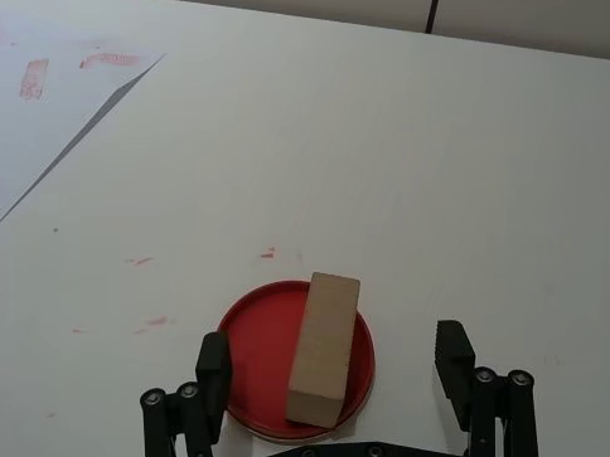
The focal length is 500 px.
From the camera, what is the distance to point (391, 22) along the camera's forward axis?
367 millimetres

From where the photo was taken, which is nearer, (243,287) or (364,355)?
(364,355)

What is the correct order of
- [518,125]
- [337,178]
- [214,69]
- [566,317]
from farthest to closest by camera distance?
1. [214,69]
2. [518,125]
3. [337,178]
4. [566,317]

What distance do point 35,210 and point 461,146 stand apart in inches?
9.33

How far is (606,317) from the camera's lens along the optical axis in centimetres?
22.5

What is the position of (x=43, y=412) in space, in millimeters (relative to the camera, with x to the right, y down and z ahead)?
(-101, 71, 195)

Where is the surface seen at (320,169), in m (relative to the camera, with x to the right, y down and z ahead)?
(0.009, -0.033, 0.278)

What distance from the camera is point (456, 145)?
293 millimetres

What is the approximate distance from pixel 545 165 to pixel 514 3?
0.434 feet

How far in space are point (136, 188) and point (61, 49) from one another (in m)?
0.14

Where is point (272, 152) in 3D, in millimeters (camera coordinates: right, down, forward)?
(-18, -44, 286)

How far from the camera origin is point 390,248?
0.808 ft

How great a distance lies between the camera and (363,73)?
13.03 inches

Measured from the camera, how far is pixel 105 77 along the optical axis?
1.049 ft

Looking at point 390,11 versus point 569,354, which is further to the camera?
point 390,11

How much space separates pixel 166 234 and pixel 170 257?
1.4 cm

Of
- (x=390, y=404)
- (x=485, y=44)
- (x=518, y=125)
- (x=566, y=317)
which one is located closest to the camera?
(x=390, y=404)

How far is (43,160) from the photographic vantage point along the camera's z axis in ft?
0.91

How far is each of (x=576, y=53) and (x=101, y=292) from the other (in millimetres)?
358

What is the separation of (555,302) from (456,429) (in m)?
0.08

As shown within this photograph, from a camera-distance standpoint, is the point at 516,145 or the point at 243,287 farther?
the point at 516,145

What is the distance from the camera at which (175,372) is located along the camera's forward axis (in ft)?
0.68

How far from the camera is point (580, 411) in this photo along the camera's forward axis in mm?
199
